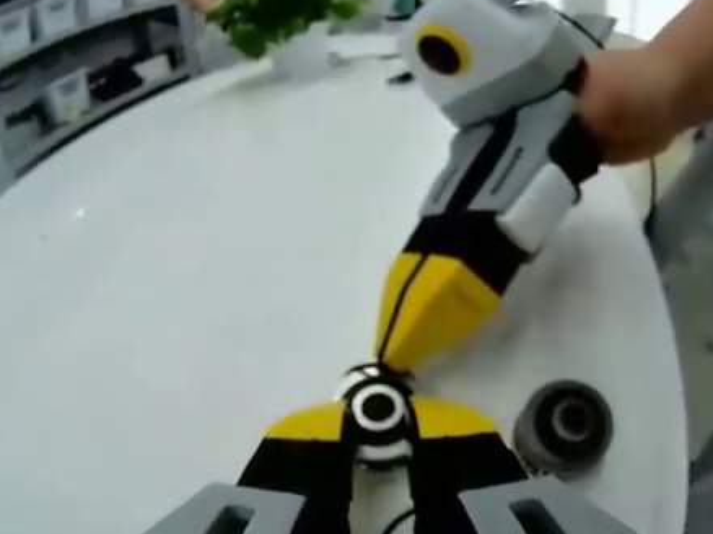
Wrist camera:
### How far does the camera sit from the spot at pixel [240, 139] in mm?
415 mm

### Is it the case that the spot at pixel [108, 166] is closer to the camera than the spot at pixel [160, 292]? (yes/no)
No

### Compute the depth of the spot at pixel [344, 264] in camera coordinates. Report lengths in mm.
215 mm

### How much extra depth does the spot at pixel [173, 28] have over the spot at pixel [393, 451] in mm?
1894 mm

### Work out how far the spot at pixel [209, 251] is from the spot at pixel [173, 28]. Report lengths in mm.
2927 mm

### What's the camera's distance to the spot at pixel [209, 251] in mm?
239 mm

